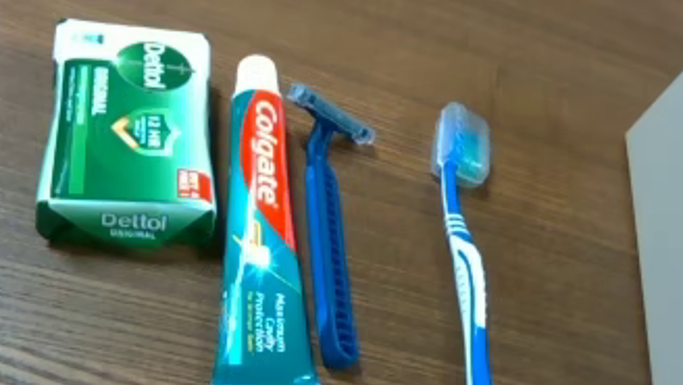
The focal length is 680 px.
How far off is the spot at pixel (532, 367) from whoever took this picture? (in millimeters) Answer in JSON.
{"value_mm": 248}

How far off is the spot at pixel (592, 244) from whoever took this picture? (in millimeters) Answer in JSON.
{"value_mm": 298}

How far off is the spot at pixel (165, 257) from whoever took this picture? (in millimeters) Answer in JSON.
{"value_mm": 233}

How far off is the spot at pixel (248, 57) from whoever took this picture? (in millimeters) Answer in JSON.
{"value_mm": 309}

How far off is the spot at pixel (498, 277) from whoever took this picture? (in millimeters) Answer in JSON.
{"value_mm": 271}

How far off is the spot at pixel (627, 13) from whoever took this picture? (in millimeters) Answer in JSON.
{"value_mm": 438}

